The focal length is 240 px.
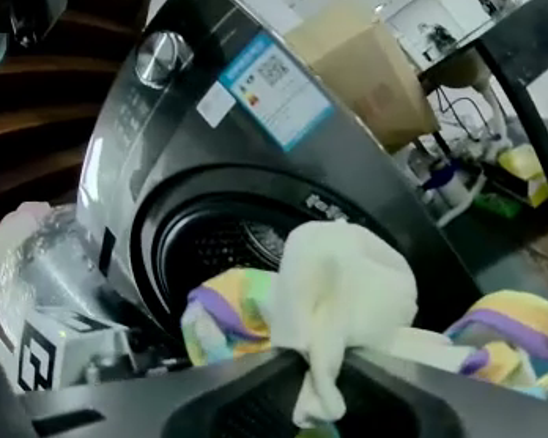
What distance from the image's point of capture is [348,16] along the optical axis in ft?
2.21

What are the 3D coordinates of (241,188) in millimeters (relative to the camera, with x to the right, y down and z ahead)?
(-39, -37, 289)

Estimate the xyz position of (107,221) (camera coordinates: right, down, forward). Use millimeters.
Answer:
(-290, 2, 389)

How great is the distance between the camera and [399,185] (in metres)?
0.23

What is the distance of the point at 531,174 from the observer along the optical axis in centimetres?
42.4

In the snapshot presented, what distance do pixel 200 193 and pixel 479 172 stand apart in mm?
1056

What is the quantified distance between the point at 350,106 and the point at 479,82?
1.708ft

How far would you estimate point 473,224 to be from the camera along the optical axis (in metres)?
0.69

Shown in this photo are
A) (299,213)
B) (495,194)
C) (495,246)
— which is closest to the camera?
(299,213)

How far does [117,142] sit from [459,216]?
42.42 inches

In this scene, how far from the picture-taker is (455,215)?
797 mm

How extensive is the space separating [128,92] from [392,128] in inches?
30.99

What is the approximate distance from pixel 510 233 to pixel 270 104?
79.9cm

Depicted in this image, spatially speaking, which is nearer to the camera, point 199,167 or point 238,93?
point 238,93

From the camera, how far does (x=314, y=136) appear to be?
0.23 metres

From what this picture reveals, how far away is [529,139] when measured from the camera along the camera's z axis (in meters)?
0.36

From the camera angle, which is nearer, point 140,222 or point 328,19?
point 140,222

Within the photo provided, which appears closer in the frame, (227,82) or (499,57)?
(227,82)

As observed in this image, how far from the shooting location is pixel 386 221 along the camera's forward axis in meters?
0.24

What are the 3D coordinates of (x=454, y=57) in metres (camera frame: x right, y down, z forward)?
(0.431, -0.424, 0.427)

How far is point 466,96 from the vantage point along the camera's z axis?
71.6 cm

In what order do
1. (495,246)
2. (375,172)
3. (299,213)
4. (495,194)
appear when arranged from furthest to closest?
(495,194)
(495,246)
(299,213)
(375,172)

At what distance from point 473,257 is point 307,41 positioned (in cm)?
95.0
